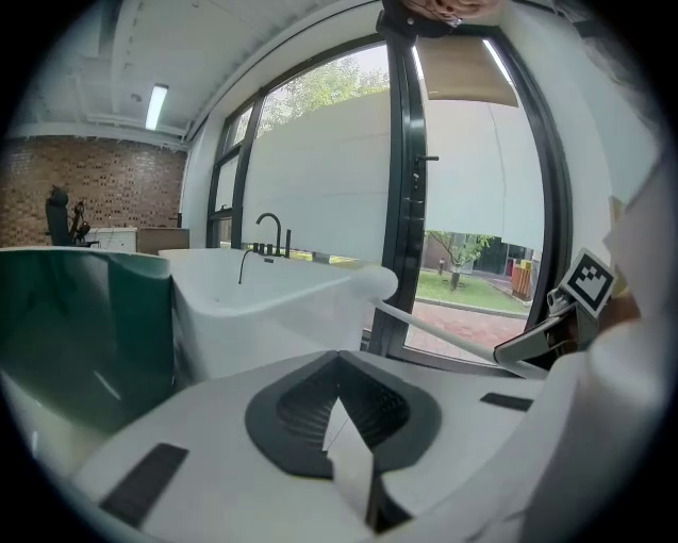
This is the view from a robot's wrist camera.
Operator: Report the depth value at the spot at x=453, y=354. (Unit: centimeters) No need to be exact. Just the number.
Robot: 80
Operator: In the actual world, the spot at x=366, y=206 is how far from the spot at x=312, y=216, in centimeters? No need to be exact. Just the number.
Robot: 46
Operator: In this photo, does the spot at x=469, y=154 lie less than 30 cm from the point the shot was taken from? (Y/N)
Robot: N.
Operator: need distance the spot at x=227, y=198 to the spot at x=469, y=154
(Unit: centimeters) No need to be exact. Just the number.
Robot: 285
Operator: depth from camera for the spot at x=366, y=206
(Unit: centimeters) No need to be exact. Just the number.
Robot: 102
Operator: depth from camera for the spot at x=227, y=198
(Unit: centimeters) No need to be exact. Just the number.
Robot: 203
